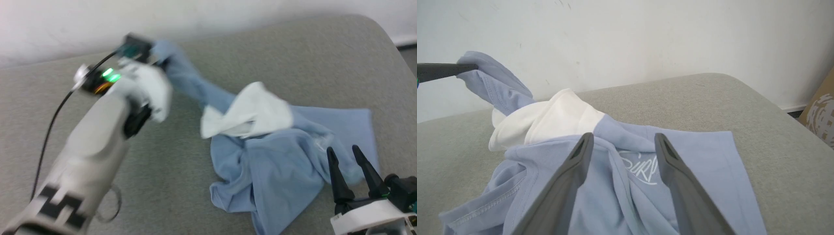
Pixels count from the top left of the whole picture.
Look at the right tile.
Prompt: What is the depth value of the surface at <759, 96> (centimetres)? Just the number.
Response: 34.1

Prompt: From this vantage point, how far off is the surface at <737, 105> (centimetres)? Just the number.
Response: 31.3

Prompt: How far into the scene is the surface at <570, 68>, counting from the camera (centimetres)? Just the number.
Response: 53.6

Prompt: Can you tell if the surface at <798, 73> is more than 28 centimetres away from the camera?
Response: yes

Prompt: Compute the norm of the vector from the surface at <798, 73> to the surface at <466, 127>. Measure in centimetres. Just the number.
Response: 110.5

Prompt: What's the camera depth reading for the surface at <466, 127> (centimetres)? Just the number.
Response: 36.9

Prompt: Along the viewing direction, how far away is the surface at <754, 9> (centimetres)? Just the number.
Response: 45.5

